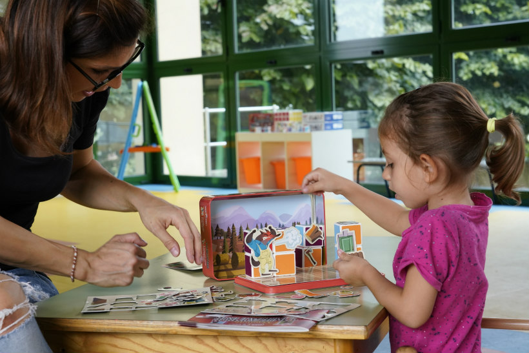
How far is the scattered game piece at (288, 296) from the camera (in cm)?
118.1
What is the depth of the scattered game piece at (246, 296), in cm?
121.7
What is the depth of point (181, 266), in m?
1.514
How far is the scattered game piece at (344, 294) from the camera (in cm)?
118.6
